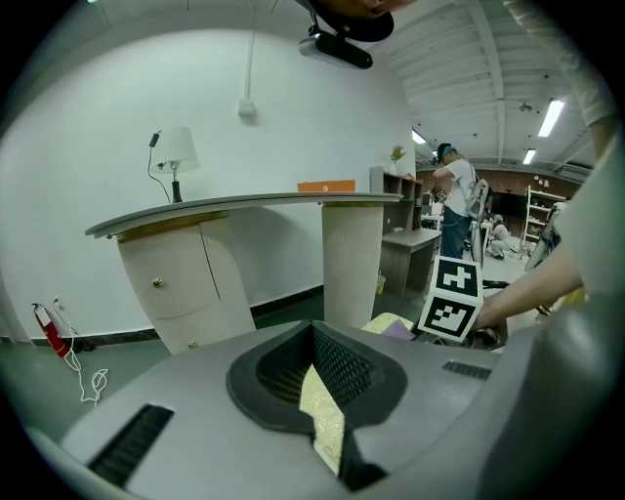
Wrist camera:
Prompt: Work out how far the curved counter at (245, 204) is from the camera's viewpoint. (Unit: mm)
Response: It's roughly 320 mm from the lens.

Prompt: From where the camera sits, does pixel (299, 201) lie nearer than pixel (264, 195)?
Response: no

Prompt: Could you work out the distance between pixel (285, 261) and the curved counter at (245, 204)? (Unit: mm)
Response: That's roughly 690 mm.

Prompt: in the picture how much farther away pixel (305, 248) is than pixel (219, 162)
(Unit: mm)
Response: 369 mm behind.

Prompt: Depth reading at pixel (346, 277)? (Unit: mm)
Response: Estimated at 652 mm.

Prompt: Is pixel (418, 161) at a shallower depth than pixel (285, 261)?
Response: no

